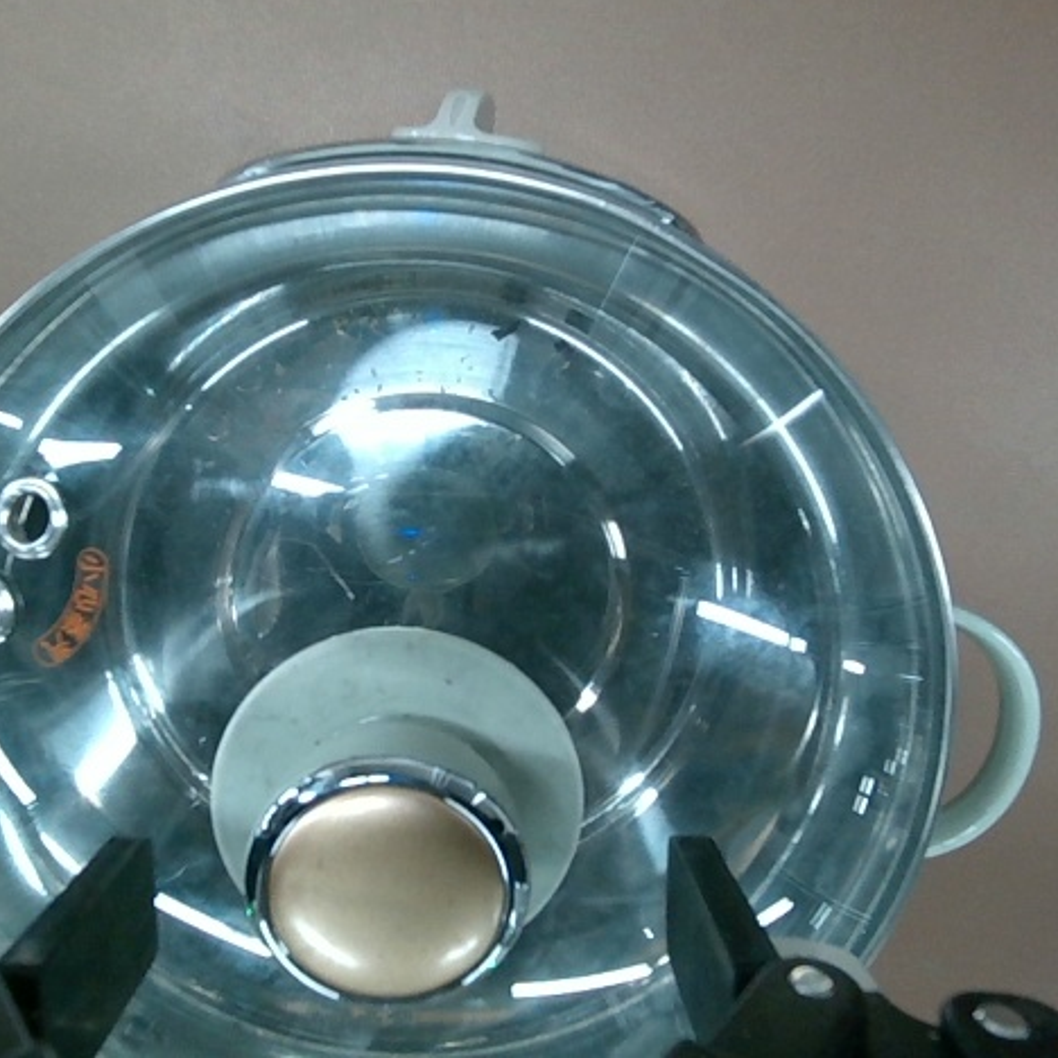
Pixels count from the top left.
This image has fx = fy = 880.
how wide would u say the knob is
a) 7 centimetres b) 3 centimetres c) 15 centimetres d) 33 centimetres
a

